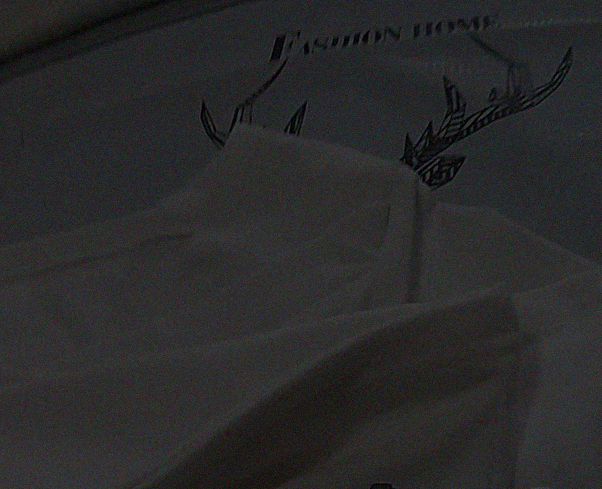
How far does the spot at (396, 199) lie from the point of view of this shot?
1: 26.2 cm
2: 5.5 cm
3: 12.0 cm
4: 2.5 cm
1: 26.2 cm
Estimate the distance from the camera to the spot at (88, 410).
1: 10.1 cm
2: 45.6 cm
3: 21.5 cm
3: 21.5 cm
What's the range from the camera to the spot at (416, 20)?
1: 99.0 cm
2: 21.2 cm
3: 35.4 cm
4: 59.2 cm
3: 35.4 cm
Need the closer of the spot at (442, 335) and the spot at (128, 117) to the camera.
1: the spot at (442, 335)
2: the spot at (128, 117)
1: the spot at (442, 335)
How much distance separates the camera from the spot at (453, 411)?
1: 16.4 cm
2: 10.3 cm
1: 16.4 cm
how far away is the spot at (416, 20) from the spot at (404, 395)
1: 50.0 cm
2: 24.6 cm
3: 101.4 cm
2: 24.6 cm
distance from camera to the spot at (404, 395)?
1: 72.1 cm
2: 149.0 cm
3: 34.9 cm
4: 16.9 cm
4: 16.9 cm
